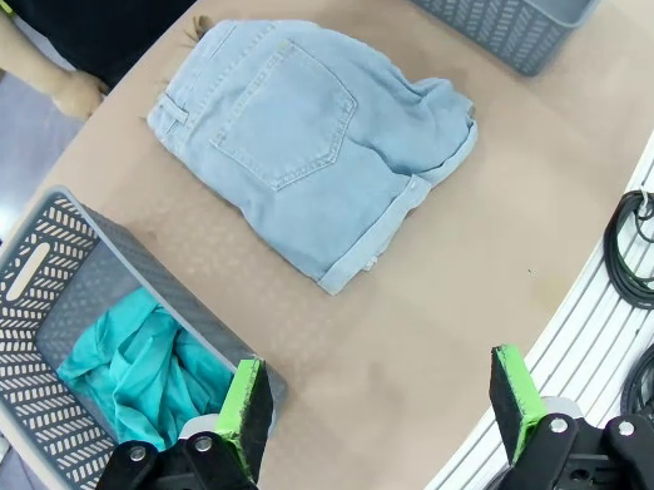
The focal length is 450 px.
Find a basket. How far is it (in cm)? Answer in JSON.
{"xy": [519, 3], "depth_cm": 40.7}
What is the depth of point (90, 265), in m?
0.462
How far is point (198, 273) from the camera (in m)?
0.467
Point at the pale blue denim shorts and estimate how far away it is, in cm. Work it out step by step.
Position in the image: (296, 119)
Opposite edges: (239, 207), (374, 50)
Size in pixels = sqrt((374 - 239)^2 + (207 - 50)^2) = 207 px
Physical size: about 20.7 cm
Depth = focal length * physical size / size in pixels = 450 * 20.7 / 207 = 45.0 cm
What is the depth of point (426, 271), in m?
0.469
